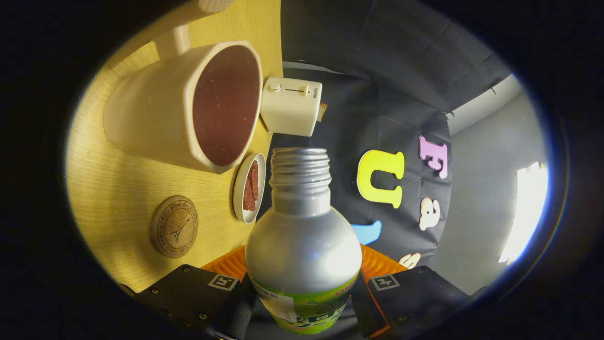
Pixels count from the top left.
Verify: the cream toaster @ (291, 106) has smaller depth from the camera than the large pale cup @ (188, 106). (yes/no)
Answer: no
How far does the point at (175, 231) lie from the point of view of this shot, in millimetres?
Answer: approximately 133 mm
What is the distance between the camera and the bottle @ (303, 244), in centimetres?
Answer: approximately 6.8 cm
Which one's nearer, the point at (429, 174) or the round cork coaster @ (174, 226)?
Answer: the round cork coaster @ (174, 226)
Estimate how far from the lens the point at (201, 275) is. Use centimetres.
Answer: approximately 5.8 cm
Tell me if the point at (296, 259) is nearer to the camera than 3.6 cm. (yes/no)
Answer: no
